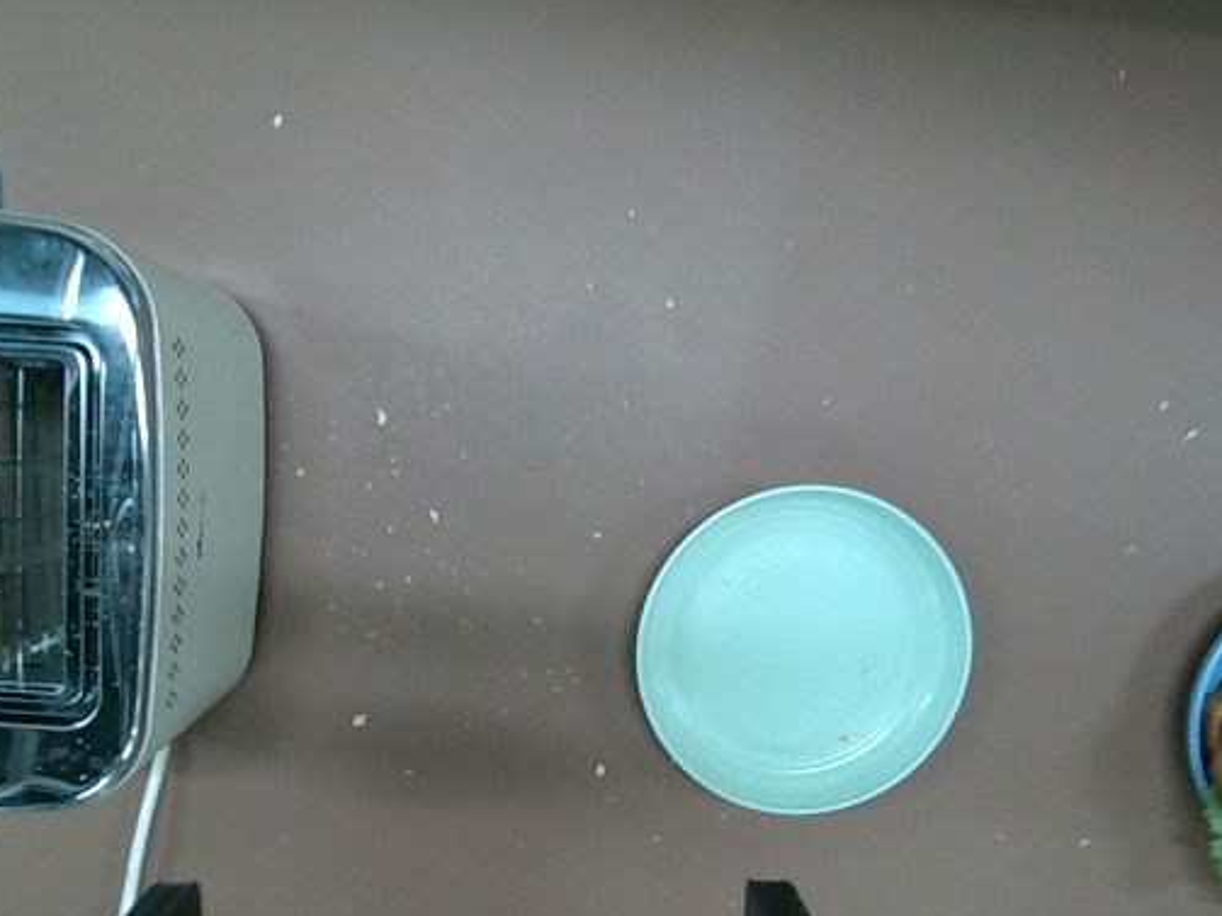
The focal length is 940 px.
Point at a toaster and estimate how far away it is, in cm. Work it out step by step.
Pixel: (23, 404)
Edge pixels: (20, 217), (20, 805)
Span in pixels = 805 − 217 = 588 px
Real span ≈ 24.1 cm
Depth = focal length × real span ÷ span in pixels = 940 × 24.1 ÷ 588 = 38.5 cm
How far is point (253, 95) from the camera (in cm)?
53.3
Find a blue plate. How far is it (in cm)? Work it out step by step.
Pixel: (805, 620)
Edge pixels: (637, 649), (970, 649)
Span in pixels = 970 − 637 = 333 px
Real span ≈ 19.9 cm
Depth = focal length × real span ÷ span in pixels = 940 × 19.9 ÷ 333 = 56.2 cm
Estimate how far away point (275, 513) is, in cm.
56.3
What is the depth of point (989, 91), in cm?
53.6
